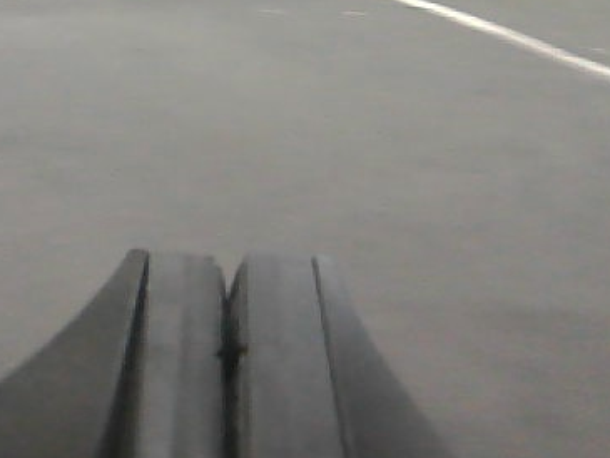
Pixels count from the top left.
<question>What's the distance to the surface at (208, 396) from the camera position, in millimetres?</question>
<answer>97</answer>
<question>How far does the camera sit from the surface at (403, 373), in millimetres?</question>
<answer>360</answer>
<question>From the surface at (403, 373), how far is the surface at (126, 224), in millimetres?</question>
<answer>177</answer>
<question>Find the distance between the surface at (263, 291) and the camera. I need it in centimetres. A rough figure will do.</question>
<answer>11</answer>
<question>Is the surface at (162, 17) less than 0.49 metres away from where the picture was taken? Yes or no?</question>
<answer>no</answer>
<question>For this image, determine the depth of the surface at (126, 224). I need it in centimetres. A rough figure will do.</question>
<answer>45</answer>
